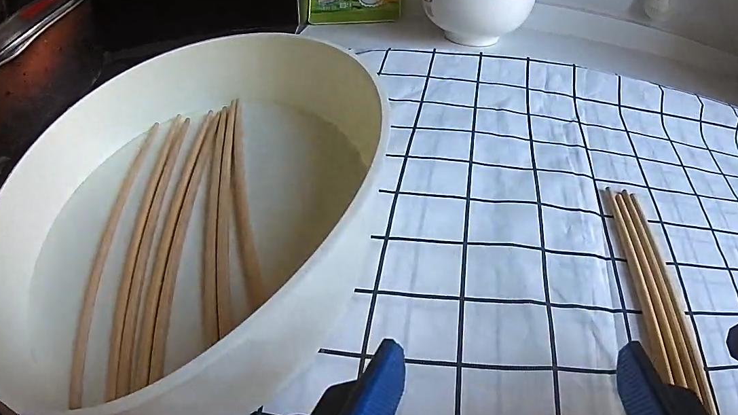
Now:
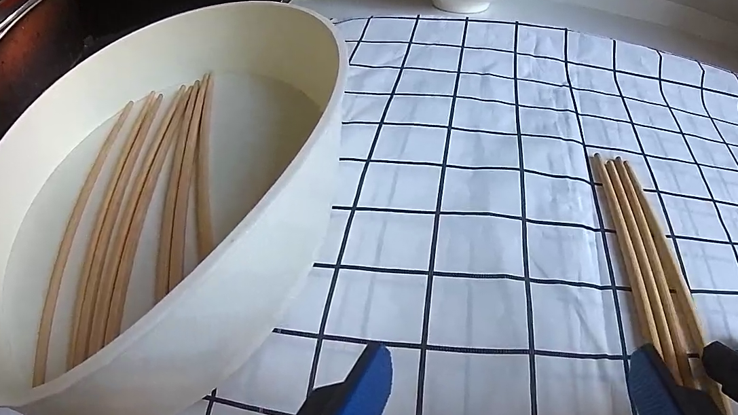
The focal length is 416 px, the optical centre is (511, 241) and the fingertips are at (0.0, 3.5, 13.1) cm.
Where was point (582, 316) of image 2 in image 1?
[597, 336]
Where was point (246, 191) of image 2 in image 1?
[287, 219]
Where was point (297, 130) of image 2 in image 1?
[330, 162]
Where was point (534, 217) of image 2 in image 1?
[552, 247]
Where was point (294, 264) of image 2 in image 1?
[341, 290]
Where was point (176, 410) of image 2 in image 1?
out of view
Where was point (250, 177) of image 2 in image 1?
[289, 206]
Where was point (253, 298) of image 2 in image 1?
[311, 321]
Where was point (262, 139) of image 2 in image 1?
[297, 169]
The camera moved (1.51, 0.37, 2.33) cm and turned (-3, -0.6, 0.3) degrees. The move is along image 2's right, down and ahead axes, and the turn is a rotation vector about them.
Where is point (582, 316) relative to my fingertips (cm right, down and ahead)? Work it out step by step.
In image 1: (597, 336)
Lens distortion: too large to triangulate
Estimated depth ≈ 19.7 cm
Right of the camera = (x − centre x) × depth ÷ focal length = (582 − 511) × 19.7 ÷ 416 = 3.4 cm
Down from the camera = (y − centre y) × depth ÷ focal length = (316 − 241) × 19.7 ÷ 416 = 3.6 cm
From the fingertips = (right, down, depth) − fingertips = (3.4, 3.6, 19.7) − (0.0, 3.5, 13.1) = (3.4, 0.1, 6.6) cm
Between the fingers? no
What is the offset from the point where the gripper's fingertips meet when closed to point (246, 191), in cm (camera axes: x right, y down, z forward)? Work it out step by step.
In image 1: (287, 219)
Lens distortion: too large to triangulate
Estimated depth ≈ 18.2 cm
Right of the camera ≈ -13.6 cm
Down from the camera ≈ -2.6 cm
From the fingertips = (right, down, depth) − fingertips = (-13.6, -2.6, 18.2) − (0.0, 3.5, 13.1) = (-13.6, -6.1, 5.1) cm
Between the fingers? no
